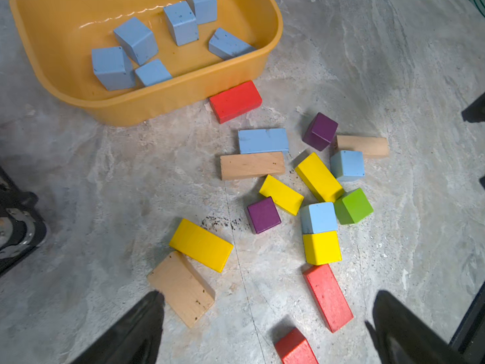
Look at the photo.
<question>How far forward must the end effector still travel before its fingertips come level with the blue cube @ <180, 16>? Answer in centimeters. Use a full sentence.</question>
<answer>The blue cube @ <180, 16> lies ahead of the gripper tips, along the gripper axis, by 25.8 cm.</answer>
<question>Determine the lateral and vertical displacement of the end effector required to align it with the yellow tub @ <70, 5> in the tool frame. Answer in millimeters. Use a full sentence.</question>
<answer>The sideways and vertical offset from the gripper's axis to the yellow tub @ <70, 5> is 222 mm to the left and 131 mm up.</answer>
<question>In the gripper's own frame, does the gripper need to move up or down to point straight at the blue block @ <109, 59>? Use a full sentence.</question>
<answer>To aim directly at the blue block @ <109, 59>, the end effector must shift, in its own frame, up.</answer>
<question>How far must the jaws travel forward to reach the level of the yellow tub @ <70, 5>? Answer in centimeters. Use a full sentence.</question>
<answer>The fingertips would come level with the yellow tub @ <70, 5> after a forward move of 24.0 cm.</answer>
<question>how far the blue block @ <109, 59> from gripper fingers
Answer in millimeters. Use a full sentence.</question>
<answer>From the fingertips, the distance to the blue block @ <109, 59> comes to 276 mm.</answer>
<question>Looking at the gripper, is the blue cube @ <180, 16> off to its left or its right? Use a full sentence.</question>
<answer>Relative to the end effector, the blue cube @ <180, 16> falls on the left.</answer>
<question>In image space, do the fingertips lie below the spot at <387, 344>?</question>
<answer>No.</answer>
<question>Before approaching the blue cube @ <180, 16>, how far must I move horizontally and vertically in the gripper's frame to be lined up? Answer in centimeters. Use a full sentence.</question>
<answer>The in-plane displacement from the gripper axis to the blue cube @ <180, 16> amounts to 10.6 cm to the left and 12.3 cm up.</answer>
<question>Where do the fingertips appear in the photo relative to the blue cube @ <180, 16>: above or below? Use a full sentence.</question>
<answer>In the photo, the fingertips are below the blue cube @ <180, 16>.</answer>
